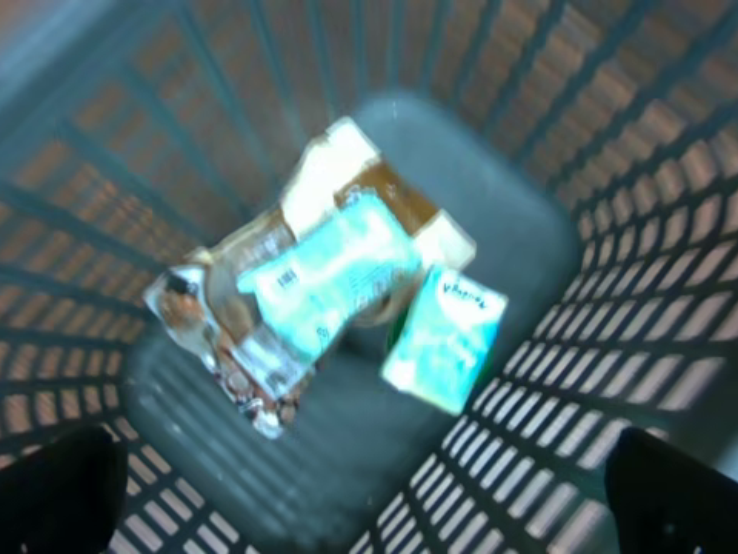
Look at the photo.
- So how far away from us is the mint-green carton located at 443,342 in this picture? Round it.
- Approx. 0.30m.
- Please compare the point at 272,56 and the pale blue packet located at 325,277 and say which is nearer to the camera.
- The point at 272,56.
- Can you tell me which is farther away, the point at 323,339 or the point at 509,451?
- The point at 323,339.
- In this picture, how far from the camera is the point at 219,145? Round it.
- Approx. 0.32m.
- What's the camera's distance to the point at 20,59? Round it.
- Approx. 0.19m.
